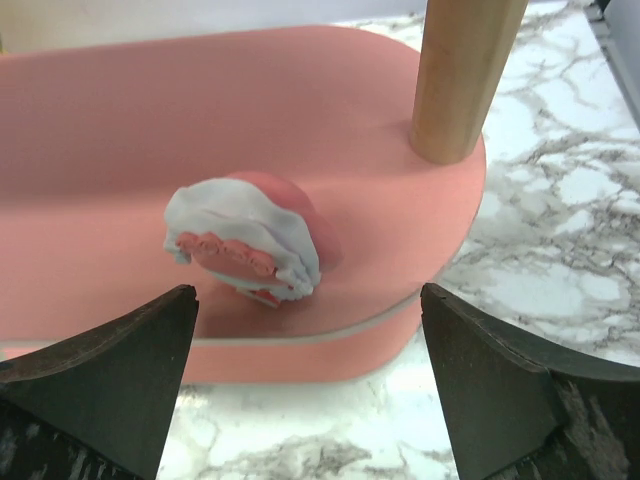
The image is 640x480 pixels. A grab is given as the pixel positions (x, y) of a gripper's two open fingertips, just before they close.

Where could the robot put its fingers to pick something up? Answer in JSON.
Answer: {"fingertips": [[231, 362], [300, 154]]}

